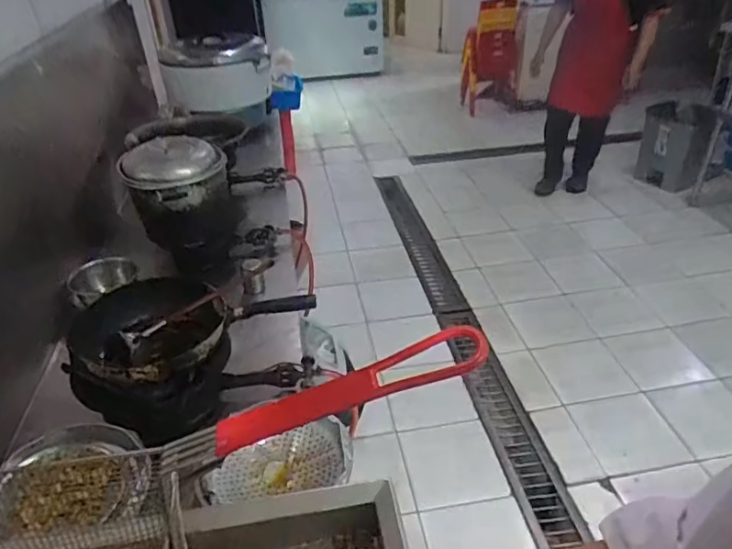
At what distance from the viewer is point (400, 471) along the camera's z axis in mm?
1686

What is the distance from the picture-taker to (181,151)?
4.642 ft

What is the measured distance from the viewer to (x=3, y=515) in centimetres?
81.8

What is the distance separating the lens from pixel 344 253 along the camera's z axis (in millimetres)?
2773

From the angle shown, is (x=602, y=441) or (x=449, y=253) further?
(x=449, y=253)

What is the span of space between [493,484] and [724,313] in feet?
4.564

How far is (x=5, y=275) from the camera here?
1.498m

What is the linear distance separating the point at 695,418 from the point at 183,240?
176.5cm

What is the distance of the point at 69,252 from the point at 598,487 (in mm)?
1699

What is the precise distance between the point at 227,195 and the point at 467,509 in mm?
1142

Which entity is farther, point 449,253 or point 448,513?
point 449,253

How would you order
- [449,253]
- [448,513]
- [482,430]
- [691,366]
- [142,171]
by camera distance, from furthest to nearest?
[449,253] > [691,366] > [482,430] > [448,513] > [142,171]

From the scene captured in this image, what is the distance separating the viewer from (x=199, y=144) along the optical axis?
57.21 inches

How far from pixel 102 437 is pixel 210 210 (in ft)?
2.032

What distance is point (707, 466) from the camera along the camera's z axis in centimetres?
169.5

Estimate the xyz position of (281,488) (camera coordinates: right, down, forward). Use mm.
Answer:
(-142, 359, 919)

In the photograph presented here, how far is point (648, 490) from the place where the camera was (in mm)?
1643

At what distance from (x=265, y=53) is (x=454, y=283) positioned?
1.319 meters

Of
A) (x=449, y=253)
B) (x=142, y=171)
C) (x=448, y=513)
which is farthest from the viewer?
(x=449, y=253)

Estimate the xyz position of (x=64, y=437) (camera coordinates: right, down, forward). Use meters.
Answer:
(-0.524, 0.283, 0.953)

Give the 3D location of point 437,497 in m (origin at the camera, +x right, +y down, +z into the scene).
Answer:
(0.214, 0.669, 1.647)

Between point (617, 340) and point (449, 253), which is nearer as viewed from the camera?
point (617, 340)

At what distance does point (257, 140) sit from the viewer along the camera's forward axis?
2.541m
